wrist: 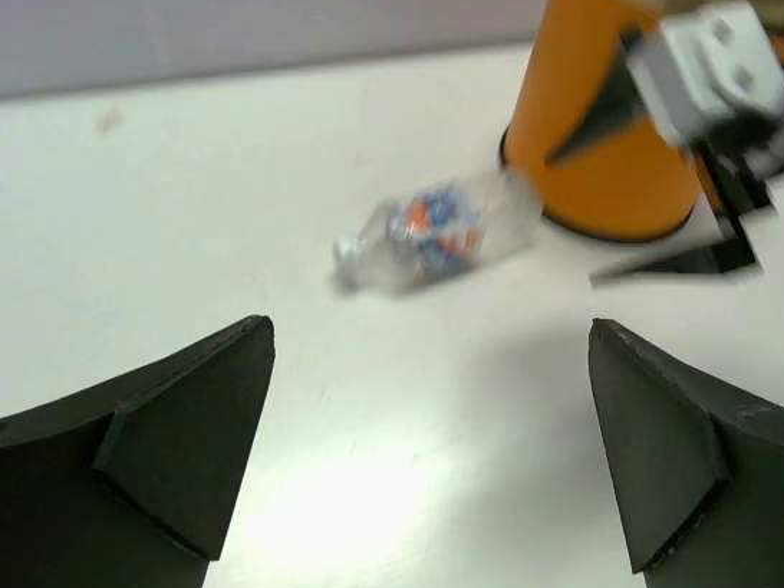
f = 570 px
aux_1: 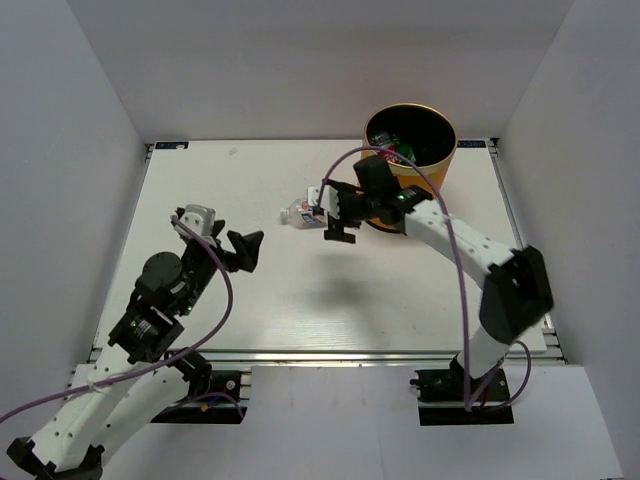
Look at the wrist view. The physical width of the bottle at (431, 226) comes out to 8.9 centimeters.
